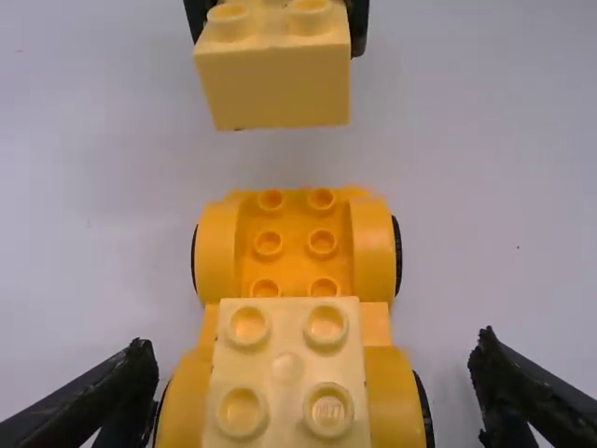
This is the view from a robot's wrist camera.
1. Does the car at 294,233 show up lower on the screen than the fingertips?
no
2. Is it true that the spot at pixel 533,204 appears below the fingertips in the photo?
no
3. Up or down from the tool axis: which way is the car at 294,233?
up
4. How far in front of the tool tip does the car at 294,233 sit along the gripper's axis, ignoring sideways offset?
roughly 1.2 inches
